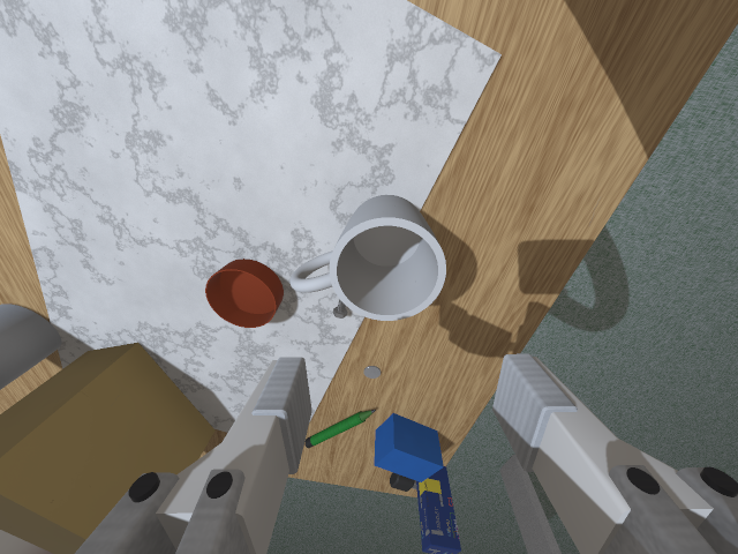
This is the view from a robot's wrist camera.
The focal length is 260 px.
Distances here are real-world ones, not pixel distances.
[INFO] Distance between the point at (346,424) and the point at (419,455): 9.7 cm
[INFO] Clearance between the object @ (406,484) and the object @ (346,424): 13.1 cm
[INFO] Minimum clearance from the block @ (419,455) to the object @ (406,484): 6.4 cm
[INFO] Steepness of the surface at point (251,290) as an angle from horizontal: 0 degrees
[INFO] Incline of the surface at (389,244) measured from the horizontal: 0 degrees
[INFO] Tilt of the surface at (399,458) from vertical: 90 degrees
